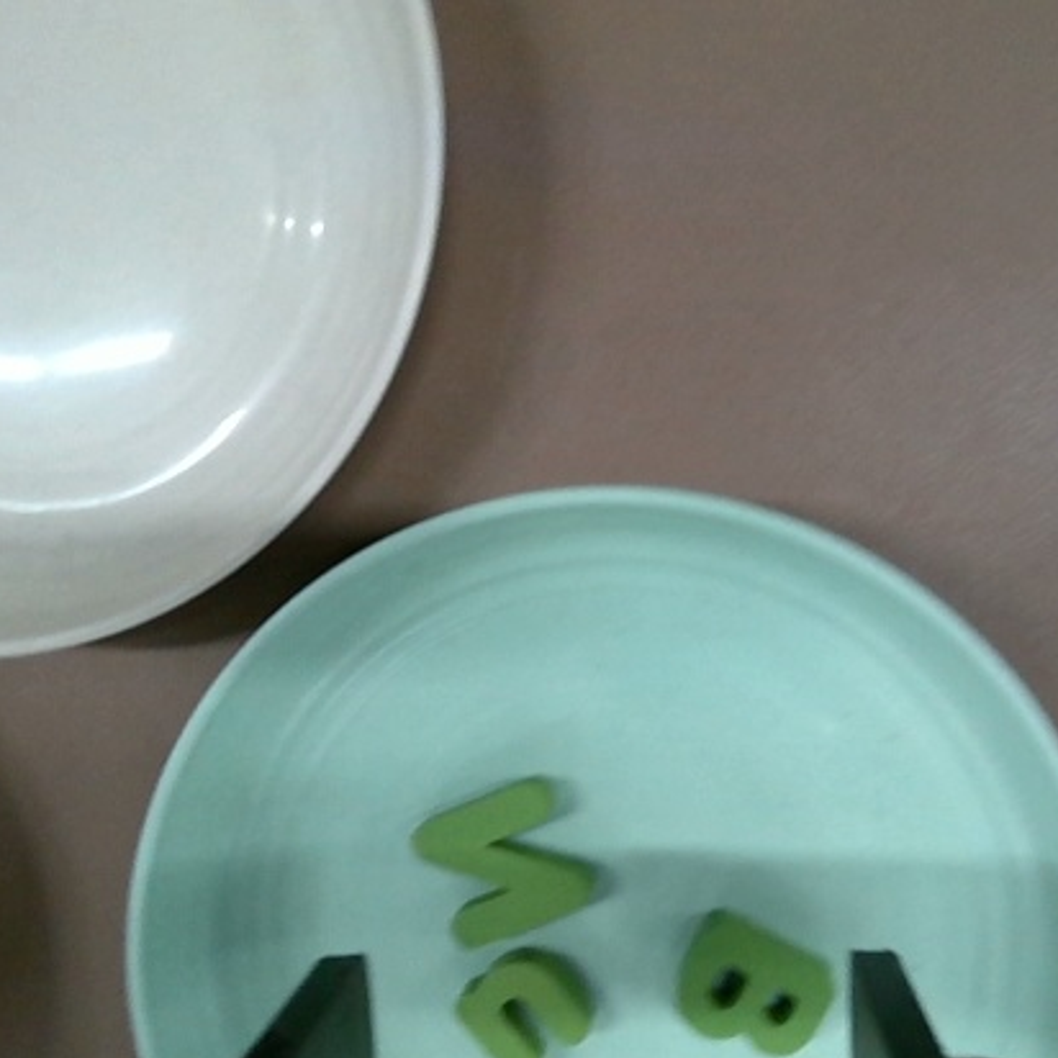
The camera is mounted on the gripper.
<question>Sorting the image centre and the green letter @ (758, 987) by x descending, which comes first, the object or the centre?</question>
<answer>The object</answer>
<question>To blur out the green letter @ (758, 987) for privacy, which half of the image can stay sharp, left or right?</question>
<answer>Left</answer>
